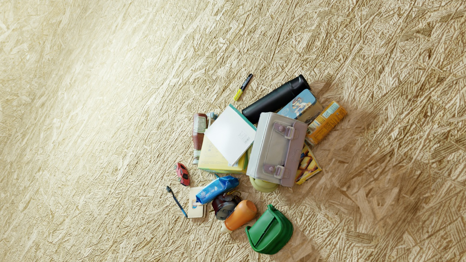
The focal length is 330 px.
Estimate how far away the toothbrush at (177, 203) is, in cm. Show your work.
Edge pixels: (166, 186), (187, 216)
Actual span parallel to the image plane ~ 14.4 cm
Apparent span = sqrt((187 - 166)**2 + (216 - 186)**2) = 37 px
Depth = focal length * actual span / apparent span = 330 * 14.4 / 37 = 128.4 cm
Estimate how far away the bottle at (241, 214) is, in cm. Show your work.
Edge pixels: (250, 200), (224, 233)
Actual span parallel to the image plane ~ 13.7 cm
Apparent span = sqrt((250 - 224)**2 + (233 - 200)**2) = 42 px
Depth = focal length * actual span / apparent span = 330 * 13.7 / 42 = 107.6 cm
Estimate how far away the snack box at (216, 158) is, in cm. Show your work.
Edge pixels: (200, 152), (247, 163)
Actual span parallel to the image plane ~ 17.4 cm
Apparent span = sqrt((247 - 200)**2 + (163 - 152)**2) = 48 px
Depth = focal length * actual span / apparent span = 330 * 17.4 / 48 = 119.6 cm
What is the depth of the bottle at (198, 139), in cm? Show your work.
Edge pixels: (201, 113), (196, 164)
Actual span parallel to the image plane ~ 20.5 cm
Apparent span = sqrt((201 - 196)**2 + (164 - 113)**2) = 51 px
Depth = focal length * actual span / apparent span = 330 * 20.5 / 51 = 132.6 cm
